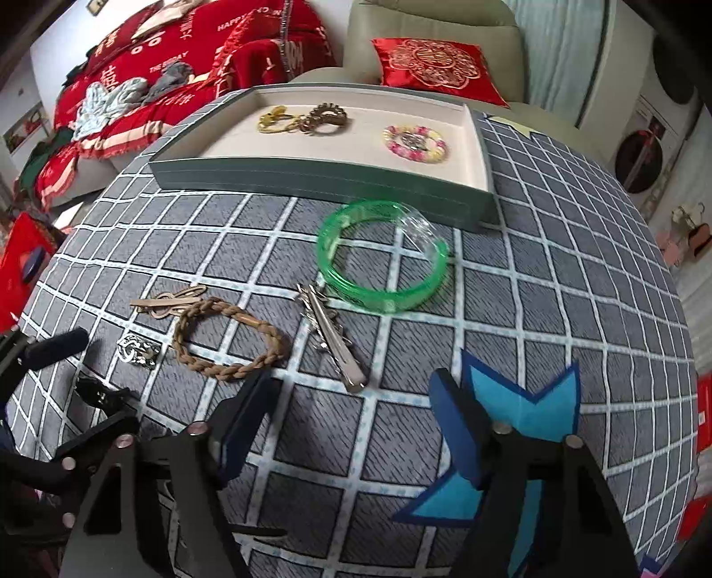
Subtracting the depth of the point at (394,205) from that of the point at (513,159) gives 7.3 cm.
The estimated distance from the blue star marker at pixel (525,427) to the silver hair clip at pixel (334,334) is 11.0 cm.
The distance separating the point at (266,406) and the point at (574,262) is roughly 23.4 cm.
Between the point at (495,118) and the silver hair clip at pixel (334,334), the one that lies farther from the camera is the point at (495,118).
The blue star marker at pixel (525,427) has a depth from the camera of 10.7 cm.
The point at (574,262) appears at a camera distance of 16.1 cm.
